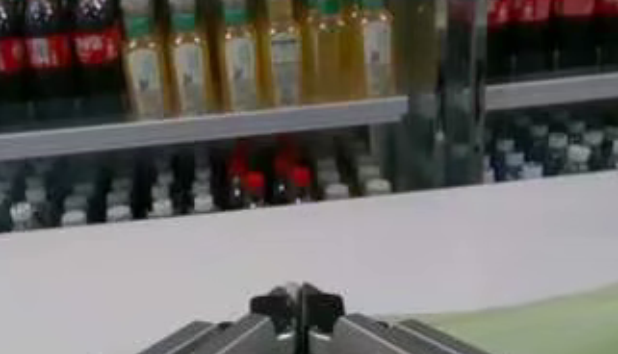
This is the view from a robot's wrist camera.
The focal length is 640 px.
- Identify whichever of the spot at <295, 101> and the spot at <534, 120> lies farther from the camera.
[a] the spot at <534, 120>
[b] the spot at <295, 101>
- [a] the spot at <534, 120>
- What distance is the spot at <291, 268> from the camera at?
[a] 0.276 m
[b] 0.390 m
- [b] 0.390 m
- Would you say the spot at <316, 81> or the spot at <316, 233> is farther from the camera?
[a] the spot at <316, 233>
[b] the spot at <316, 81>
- [b] the spot at <316, 81>
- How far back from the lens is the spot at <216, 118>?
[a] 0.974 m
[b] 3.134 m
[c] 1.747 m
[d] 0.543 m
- [a] 0.974 m
